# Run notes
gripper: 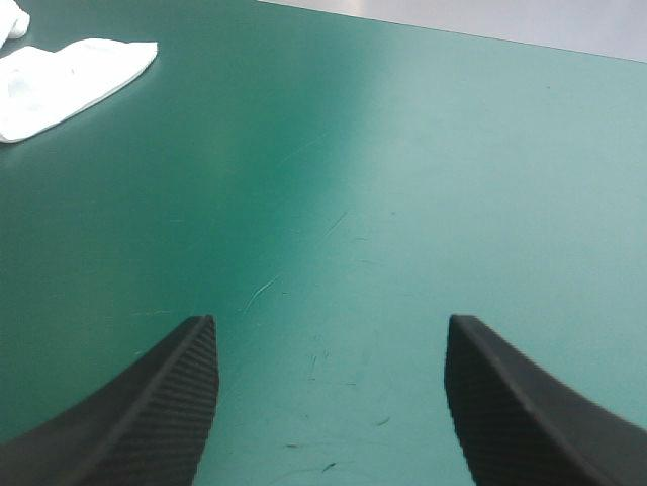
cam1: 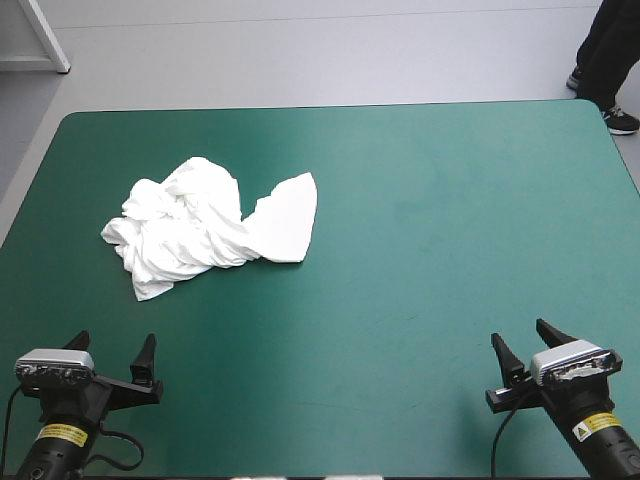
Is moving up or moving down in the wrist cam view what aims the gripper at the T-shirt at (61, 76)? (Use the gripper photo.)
up

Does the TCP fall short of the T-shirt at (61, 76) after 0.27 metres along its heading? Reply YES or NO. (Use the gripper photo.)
YES

